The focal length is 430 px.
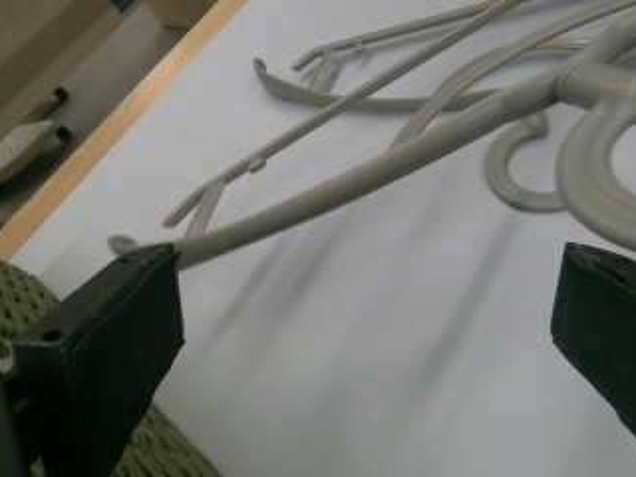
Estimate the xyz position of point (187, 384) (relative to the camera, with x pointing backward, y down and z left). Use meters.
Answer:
(-0.259, 0.088, 0.078)

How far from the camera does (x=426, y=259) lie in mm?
246

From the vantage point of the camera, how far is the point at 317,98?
1.115 feet

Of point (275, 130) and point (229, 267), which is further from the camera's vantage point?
point (275, 130)

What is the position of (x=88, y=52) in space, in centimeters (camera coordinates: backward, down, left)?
(-135.1, -58.3, 71.9)

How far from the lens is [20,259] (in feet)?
1.268

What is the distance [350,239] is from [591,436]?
156 millimetres

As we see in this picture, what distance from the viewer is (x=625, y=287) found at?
0.244ft

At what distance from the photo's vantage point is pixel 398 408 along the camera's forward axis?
210 millimetres

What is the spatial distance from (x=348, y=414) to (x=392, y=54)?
0.906ft

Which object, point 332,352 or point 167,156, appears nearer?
point 332,352

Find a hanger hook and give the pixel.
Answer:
[585,158]

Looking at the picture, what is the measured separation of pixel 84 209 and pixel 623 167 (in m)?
0.406

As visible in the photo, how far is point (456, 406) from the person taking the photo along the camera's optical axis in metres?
0.201

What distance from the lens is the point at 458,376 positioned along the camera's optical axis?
8.18 inches

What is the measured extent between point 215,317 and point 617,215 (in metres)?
0.240

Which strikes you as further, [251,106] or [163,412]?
[251,106]

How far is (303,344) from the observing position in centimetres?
24.6
